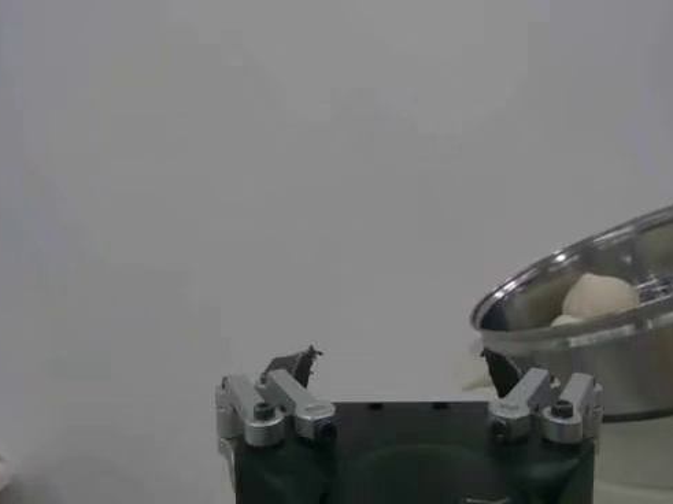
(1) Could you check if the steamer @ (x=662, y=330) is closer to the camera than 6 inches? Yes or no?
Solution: No
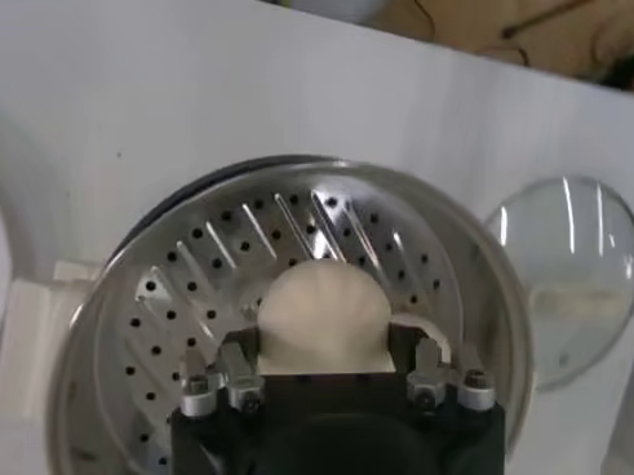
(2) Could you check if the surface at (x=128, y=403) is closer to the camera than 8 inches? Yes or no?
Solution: No
